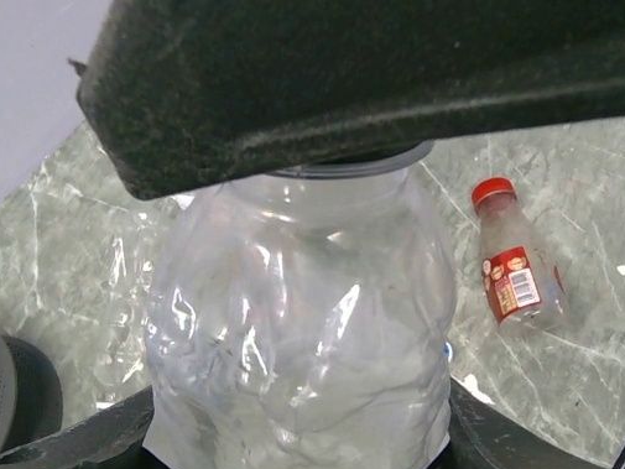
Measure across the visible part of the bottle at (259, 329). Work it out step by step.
Physical span ≈ 4.8 cm
Edges: (146, 329), (446, 329)
Span in pixels = 446 - 146 = 300 px
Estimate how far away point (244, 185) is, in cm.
7.9
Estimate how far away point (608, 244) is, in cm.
49.7
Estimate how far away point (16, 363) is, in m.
0.482
